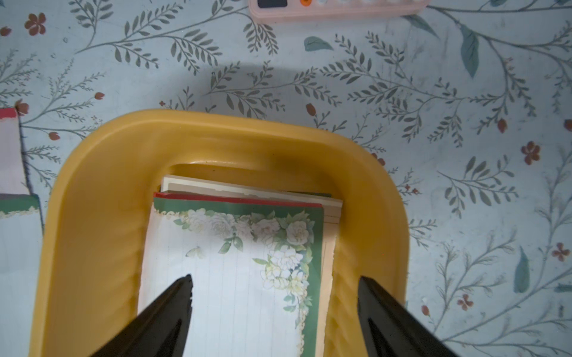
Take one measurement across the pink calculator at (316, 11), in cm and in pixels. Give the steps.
Real size ≈ 13.2 cm
Endpoints: (250, 11), (418, 11)
Size in the image = 418 − 250 = 168 px
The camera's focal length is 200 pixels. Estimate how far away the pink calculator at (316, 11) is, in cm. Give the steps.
Distance from the camera = focal length × real size / size in the image = 200 × 13.2 / 168 = 15.7 cm
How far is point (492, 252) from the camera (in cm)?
16.6
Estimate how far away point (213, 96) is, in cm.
15.9
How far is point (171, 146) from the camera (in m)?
0.123
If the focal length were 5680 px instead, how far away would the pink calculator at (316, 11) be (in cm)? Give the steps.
Distance from the camera = focal length × real size / size in the image = 5680 × 13.2 / 168 = 446.3 cm
